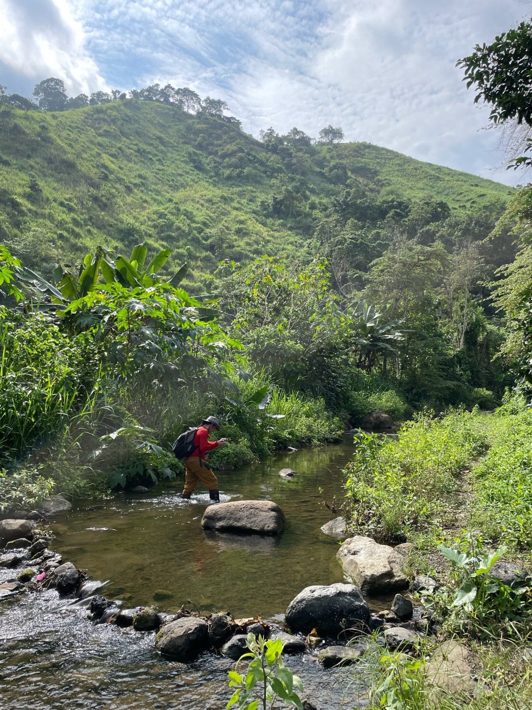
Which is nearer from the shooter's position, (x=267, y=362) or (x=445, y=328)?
(x=267, y=362)

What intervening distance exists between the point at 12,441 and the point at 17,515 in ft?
4.34

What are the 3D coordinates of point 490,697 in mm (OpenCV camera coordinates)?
(1216, 1850, 2648)

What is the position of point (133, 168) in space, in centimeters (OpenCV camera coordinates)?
(-1637, -2310, 6066)

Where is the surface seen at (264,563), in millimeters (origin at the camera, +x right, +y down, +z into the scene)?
(-21, 2430, 5703)

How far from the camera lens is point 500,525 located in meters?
5.20

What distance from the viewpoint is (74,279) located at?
11.3m

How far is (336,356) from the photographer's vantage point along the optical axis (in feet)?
65.5

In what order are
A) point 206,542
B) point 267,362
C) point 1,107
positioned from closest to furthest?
point 206,542 → point 267,362 → point 1,107

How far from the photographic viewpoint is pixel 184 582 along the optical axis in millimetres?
5102

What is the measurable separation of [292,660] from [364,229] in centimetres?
4826

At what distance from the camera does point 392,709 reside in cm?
251

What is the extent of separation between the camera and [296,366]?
17562 millimetres

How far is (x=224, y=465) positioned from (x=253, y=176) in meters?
67.4

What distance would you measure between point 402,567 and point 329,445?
1008 centimetres

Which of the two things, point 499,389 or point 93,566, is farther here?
point 499,389

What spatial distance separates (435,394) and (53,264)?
68.1ft

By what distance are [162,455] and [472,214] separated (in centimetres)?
4386

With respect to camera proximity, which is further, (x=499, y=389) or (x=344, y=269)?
(x=344, y=269)

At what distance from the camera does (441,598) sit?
13.2 ft

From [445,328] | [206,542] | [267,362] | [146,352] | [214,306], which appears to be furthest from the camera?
[445,328]

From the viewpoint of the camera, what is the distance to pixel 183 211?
176ft

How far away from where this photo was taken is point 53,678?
135 inches
